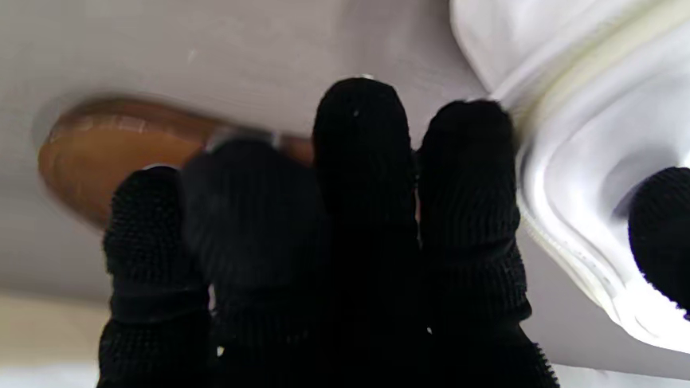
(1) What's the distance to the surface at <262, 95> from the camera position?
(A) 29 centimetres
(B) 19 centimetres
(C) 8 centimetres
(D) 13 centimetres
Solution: B
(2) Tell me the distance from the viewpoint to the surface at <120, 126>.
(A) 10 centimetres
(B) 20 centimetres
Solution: B
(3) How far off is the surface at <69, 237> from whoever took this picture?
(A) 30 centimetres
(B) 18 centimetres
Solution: A
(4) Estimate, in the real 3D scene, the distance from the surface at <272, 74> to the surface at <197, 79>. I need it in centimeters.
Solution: 3 centimetres
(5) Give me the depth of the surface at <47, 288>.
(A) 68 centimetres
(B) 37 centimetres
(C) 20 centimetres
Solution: B
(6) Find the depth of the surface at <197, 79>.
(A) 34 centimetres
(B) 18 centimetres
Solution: B
